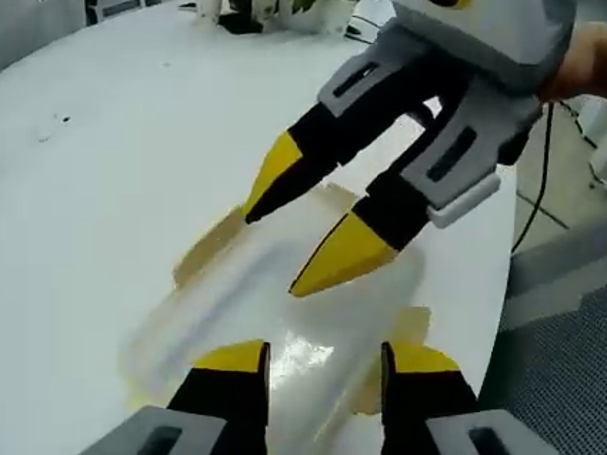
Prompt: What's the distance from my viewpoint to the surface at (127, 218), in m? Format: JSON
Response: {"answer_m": 0.246}

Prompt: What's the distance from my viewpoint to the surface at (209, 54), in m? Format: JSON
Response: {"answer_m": 0.482}

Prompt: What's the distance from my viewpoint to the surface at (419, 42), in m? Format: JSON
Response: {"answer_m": 0.116}

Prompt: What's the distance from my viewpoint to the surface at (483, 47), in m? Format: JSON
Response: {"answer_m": 0.080}

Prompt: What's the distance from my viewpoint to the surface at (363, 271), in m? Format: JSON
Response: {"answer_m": 0.118}

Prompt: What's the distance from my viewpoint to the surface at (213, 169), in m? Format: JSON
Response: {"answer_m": 0.299}

